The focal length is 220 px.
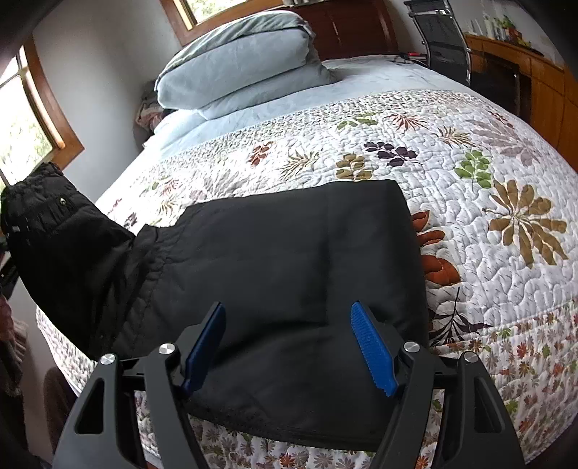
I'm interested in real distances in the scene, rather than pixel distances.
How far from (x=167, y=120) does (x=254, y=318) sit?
1.420 m

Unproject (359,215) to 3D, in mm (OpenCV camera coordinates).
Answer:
(55, -23, 167)

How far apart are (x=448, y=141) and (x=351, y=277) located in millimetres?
320

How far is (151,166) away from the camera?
29.98 inches

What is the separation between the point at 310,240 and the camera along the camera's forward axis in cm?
16.7

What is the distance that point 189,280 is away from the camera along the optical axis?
180 mm

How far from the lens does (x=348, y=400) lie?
9.6cm

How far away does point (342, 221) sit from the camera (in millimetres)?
169

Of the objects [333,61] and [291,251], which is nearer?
[291,251]

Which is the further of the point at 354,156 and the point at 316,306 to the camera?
the point at 354,156

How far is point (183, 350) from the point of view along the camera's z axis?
7.2 cm

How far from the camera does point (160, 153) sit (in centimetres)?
83.4

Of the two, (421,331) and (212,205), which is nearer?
(421,331)

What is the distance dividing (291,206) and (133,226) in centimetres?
47.9

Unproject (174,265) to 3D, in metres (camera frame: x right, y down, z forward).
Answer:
(-0.113, 0.020, 0.199)

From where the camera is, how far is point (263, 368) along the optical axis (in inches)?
4.72

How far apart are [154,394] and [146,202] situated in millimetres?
627

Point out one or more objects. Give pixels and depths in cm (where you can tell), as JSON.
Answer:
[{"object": "blanket", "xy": [238, 65], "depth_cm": 64.8}, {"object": "pants", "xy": [289, 260], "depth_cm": 16.3}, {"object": "desk", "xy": [512, 54]}, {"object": "office chair", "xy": [444, 32]}, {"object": "quilt", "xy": [487, 252]}]
